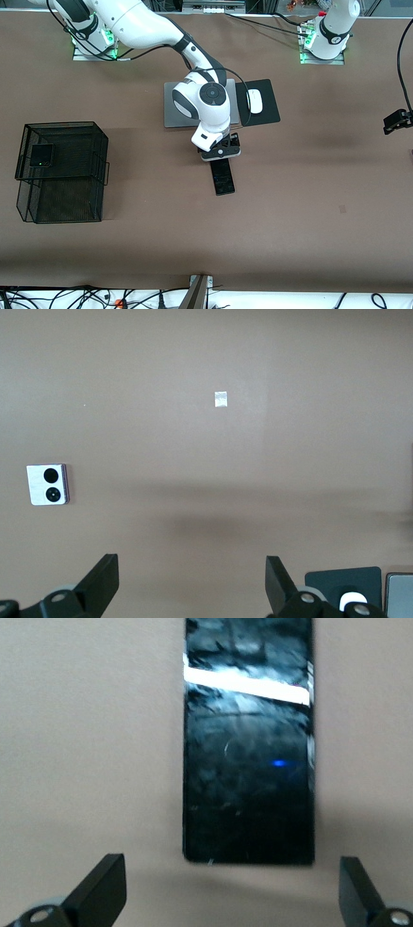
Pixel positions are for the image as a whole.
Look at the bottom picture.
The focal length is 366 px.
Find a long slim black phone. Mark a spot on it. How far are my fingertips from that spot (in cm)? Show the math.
Where the fingertips would meet: pixel (235, 865), depth ≈ 16.4 cm
Long slim black phone: pixel (250, 721), depth ≈ 20.0 cm
Forward = object depth - fingertip depth = 20.0 - 16.4 = 3.6 cm
Right of the fingertips ≈ 0.6 cm
Down from the fingertips ≈ -6.5 cm
Total distance = √(forward² + right² + down²) = √(3.6² + 0.6² + (-6.5)²) = 7.5 cm
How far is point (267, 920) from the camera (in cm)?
20.8
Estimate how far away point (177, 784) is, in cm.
21.3
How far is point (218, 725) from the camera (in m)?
0.201
